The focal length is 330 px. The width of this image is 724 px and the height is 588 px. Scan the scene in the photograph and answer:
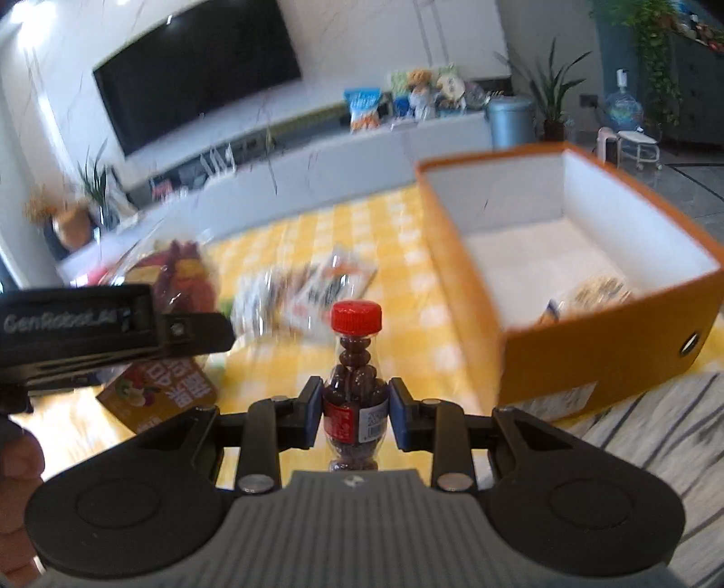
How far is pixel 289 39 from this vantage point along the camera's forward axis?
1.31 m

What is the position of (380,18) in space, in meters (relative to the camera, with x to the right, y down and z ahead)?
(0.124, -1.529, 1.327)

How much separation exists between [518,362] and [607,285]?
7.80 inches

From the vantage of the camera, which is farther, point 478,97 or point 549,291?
point 478,97

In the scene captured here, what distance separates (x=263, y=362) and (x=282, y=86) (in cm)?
176.9

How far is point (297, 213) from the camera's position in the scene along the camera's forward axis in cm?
177.2

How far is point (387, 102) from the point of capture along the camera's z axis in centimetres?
163.9

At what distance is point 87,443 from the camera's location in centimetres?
30.4

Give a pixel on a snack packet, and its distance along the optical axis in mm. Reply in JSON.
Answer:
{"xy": [593, 290], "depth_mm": 267}

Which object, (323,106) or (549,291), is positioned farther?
(323,106)

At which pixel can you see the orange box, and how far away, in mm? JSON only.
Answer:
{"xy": [602, 344], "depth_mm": 157}

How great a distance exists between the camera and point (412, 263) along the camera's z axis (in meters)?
0.41

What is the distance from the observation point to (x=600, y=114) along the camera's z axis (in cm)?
158.7

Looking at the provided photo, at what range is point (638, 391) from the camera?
195 millimetres

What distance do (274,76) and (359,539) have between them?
190.4 centimetres

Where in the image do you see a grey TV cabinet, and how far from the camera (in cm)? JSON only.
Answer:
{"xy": [316, 153], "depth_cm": 157.4}

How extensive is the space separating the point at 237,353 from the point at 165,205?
1.77 m

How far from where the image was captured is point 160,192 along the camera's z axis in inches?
74.46

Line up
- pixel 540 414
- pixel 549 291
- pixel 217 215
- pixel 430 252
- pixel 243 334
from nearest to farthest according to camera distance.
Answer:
1. pixel 540 414
2. pixel 549 291
3. pixel 243 334
4. pixel 430 252
5. pixel 217 215

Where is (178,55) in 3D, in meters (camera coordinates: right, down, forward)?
(-0.968, -1.357, 1.280)
